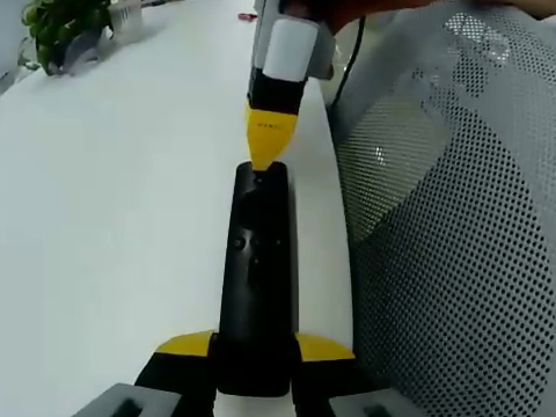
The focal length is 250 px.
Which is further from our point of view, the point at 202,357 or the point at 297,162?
the point at 297,162

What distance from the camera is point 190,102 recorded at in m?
0.248

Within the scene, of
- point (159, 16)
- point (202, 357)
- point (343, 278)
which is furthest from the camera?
point (159, 16)

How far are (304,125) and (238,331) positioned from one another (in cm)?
19.3

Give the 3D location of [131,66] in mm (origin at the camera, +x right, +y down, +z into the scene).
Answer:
(-255, -258, 326)

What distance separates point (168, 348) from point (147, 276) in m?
0.073

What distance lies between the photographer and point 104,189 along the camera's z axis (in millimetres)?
173

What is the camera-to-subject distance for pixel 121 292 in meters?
0.129

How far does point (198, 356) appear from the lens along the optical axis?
0.077 meters

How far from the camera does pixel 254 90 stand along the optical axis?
0.389 feet

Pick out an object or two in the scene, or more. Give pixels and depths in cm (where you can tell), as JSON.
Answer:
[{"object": "white table", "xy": [80, 238], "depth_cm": 14.5}, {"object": "potted green plant", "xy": [75, 14]}, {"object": "grey mesh chair", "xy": [476, 205]}, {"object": "long black remote control", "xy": [257, 273], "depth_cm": 12.2}]

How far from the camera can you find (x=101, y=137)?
0.695ft

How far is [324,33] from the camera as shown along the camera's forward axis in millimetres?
97

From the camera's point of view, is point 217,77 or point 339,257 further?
point 217,77

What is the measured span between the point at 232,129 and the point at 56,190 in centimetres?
19.2

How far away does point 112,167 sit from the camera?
0.615 ft

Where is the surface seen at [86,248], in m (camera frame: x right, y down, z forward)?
(-0.143, 0.030, 0.141)

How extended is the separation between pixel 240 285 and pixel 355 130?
17.4cm
